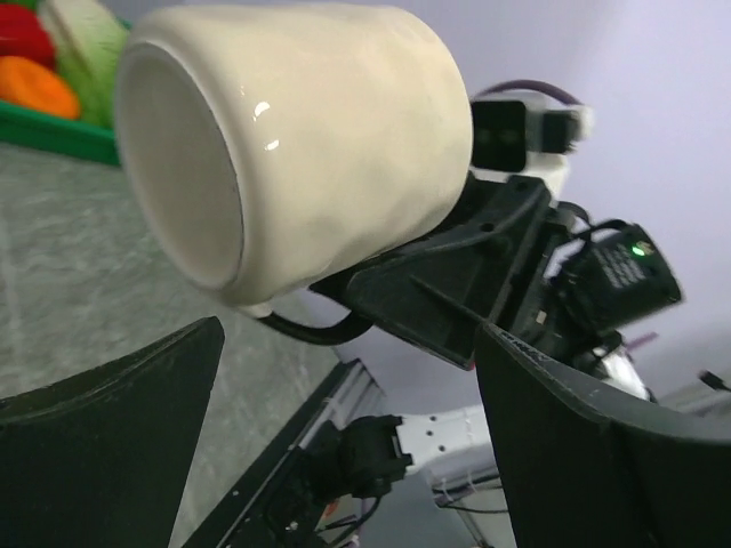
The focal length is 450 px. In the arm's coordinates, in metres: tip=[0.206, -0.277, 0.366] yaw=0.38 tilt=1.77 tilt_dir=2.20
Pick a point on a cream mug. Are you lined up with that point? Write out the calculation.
Cream mug: pixel (295, 137)
Spot straight below the gripper: left of the picture
Gap right in the picture ≈ -0.058 m (measured in the arm's xy plane; from this camera angle, the point appears right of the landing spot)
Gap up in the picture ≈ -0.011 m
Picture right, in the arm's axes = (cos(yaw), sin(yaw)) = (cos(0.38), sin(0.38)) = (0.929, 0.371)
Picture up, in the arm's axes = (-sin(yaw), cos(yaw)) = (-0.371, 0.929)
Move = gap right · picture right + gap up · picture up = -0.058 · (0.929, 0.371) + (-0.011) · (-0.371, 0.929) = (-0.050, -0.032) m
New position = tip + move = (0.206, -0.277) + (-0.050, -0.032) = (0.156, -0.309) m
Length of the move = √((-0.050)² + (-0.032)²) = 0.059 m
Lined up (within 0.02 m)? 0.059 ≥ 0.02, so no
